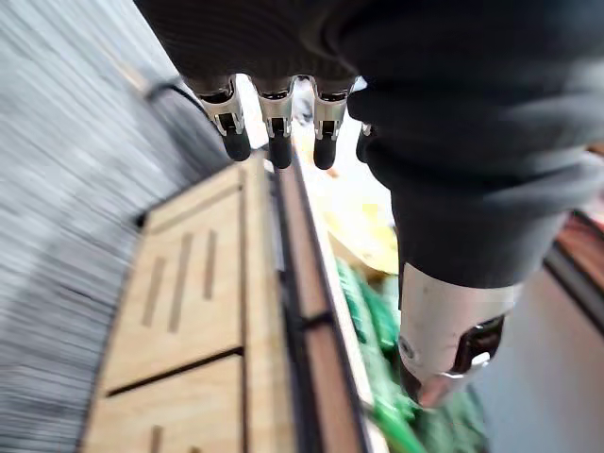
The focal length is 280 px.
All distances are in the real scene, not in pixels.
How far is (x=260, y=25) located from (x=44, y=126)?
96.4cm

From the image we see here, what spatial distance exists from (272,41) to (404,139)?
37 mm

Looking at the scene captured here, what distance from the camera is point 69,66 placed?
31.56 inches

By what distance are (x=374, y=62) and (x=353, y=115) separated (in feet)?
0.046

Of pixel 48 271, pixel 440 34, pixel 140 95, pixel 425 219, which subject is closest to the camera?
pixel 440 34

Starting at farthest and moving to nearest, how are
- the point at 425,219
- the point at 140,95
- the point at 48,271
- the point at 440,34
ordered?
the point at 140,95, the point at 48,271, the point at 425,219, the point at 440,34

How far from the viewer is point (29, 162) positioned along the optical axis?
2.239ft

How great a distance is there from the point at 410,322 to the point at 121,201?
38.05 inches

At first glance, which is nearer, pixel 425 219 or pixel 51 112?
pixel 425 219

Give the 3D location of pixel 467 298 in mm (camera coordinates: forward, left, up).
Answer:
(78, -43, -17)

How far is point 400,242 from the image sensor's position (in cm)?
7.9

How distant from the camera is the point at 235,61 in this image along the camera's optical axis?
74 mm

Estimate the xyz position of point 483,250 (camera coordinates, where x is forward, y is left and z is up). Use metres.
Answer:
(0.067, -0.041, -0.004)

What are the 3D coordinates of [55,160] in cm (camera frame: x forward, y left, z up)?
(72.9, 65.0, 19.0)

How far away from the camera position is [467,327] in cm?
8.5

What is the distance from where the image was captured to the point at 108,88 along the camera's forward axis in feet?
2.925

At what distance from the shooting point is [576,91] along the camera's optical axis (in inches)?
1.84

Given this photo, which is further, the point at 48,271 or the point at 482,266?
the point at 48,271

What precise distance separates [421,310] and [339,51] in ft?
0.241

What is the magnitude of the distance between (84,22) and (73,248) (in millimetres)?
711

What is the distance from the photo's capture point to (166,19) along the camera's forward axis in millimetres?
66

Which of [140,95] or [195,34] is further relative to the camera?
[140,95]

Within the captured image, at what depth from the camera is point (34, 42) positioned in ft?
2.407
